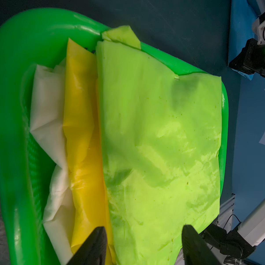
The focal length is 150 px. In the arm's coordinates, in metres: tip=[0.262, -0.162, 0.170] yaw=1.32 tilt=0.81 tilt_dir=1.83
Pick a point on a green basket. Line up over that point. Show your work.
Green basket: pixel (5, 96)
Spot straight below the gripper: (104, 190)
Error right in the image ≈ -0.062 m
Error up in the image ≈ 0.076 m
Image right, in the arm's axes = (cos(yaw), sin(yaw)) = (cos(1.32), sin(1.32)) = (0.248, 0.969)
Image up, in the arm's axes = (-sin(yaw), cos(yaw)) = (-0.969, 0.248)
Move = error right × image right + error up × image up = -0.062 × (0.248, 0.969) + 0.076 × (-0.969, 0.248) = (-0.089, -0.041) m
New position = tip + move = (0.262, -0.162) + (-0.089, -0.041) = (0.173, -0.203) m
Distance to move = √((-0.089)² + (-0.041)²) = 0.098 m
Lined up before moving (within 0.02 m)? 0.098 ≥ 0.02, so no
